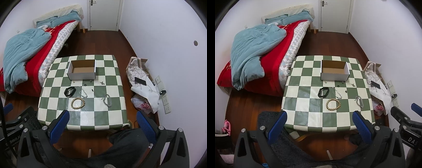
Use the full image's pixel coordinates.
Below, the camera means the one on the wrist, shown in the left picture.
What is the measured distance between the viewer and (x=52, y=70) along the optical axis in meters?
0.560

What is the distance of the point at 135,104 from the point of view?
0.850m

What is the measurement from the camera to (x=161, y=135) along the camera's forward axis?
0.050 m

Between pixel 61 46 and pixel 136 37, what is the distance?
1.275 meters

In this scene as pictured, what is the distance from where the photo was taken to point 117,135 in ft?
1.417

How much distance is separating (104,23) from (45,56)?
2096mm

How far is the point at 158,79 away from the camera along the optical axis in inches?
31.12

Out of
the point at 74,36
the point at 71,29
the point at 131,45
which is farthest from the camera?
the point at 74,36

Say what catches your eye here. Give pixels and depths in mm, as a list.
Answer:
- dark phone (140,81): 853 mm

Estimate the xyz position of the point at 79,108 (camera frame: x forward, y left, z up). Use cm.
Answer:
(43.1, 13.4, -11.7)

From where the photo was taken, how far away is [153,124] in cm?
6.9

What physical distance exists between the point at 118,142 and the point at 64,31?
5.051ft

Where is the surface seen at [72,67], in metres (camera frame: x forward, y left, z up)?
(0.563, 0.232, 0.157)

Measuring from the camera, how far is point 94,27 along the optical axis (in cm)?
192.6

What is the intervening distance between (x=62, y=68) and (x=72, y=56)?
2.923 ft

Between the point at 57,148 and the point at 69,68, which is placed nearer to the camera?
the point at 69,68

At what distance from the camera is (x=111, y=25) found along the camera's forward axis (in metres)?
1.855

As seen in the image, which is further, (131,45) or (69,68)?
(131,45)
